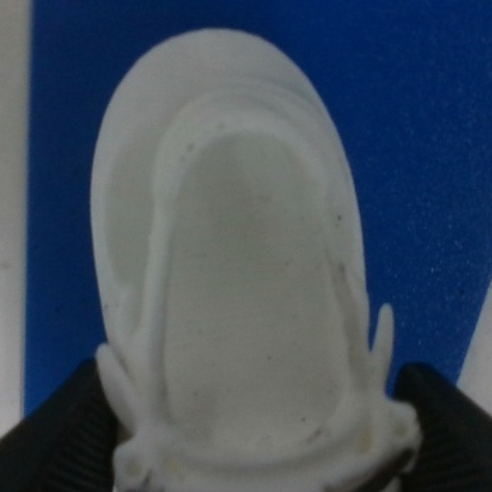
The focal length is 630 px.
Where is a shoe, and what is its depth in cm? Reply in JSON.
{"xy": [245, 373], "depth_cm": 11.2}
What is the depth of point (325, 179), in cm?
14.9
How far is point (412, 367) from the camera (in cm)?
11.8
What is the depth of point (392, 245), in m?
0.15
